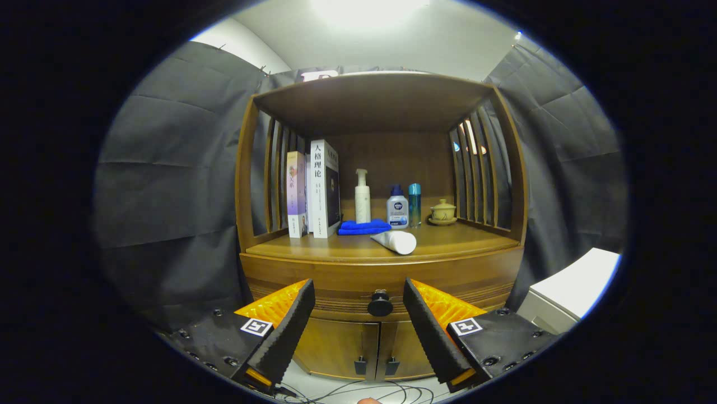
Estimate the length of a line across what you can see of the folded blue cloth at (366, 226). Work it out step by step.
Physical size ≈ 13.3 cm
Opposite edges: (338, 228), (391, 226)
Size in pixels = sqrt((391 - 338)^2 + (228 - 226)^2) = 53 px
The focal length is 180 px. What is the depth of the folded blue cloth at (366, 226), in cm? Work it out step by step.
Distance = focal length * physical size / size in pixels = 180 * 13.3 / 53 = 45.2 cm
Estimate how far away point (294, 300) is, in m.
0.11
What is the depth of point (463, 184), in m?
0.55
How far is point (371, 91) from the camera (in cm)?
33.7
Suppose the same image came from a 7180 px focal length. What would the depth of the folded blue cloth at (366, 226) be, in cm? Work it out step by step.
Distance = focal length * physical size / size in pixels = 7180 * 13.3 / 53 = 1801.8 cm
